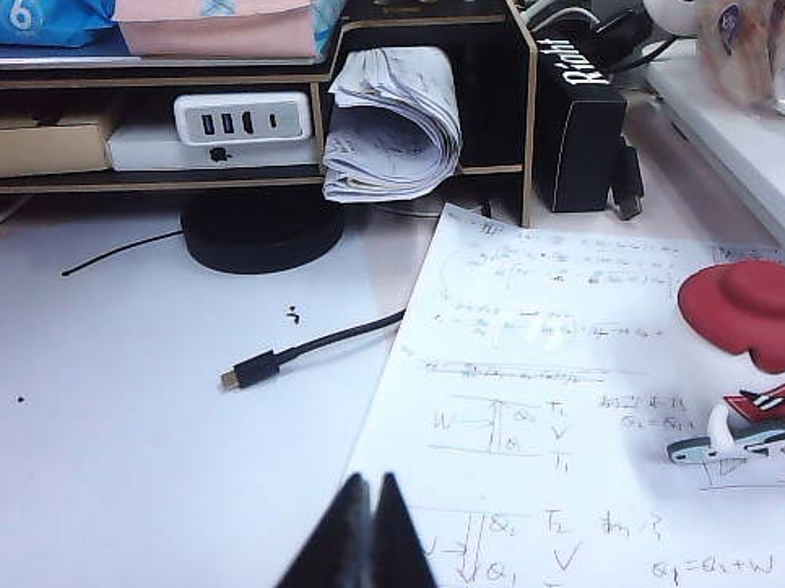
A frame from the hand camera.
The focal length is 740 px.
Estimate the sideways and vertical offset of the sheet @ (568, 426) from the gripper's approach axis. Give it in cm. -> 5.9 cm right / 17.3 cm down
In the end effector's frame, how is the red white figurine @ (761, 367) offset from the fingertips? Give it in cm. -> 12.2 cm right / 11.6 cm down / 14.1 cm forward
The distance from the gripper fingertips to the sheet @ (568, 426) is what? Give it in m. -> 0.244 m
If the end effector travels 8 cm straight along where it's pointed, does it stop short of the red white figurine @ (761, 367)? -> yep
